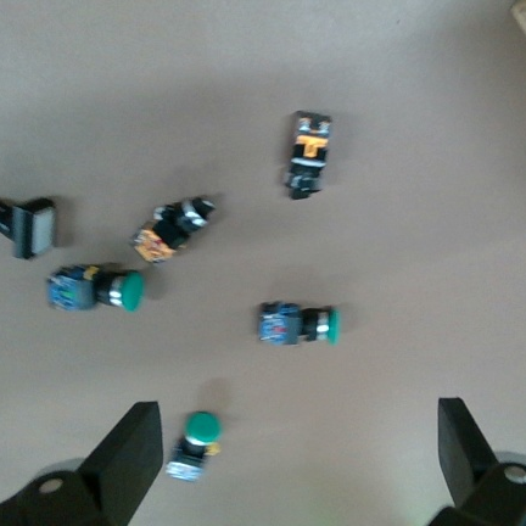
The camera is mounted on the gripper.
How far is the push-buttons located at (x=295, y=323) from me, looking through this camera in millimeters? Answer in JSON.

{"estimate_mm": 473}

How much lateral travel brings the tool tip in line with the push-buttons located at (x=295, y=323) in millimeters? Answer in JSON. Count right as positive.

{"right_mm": -23}

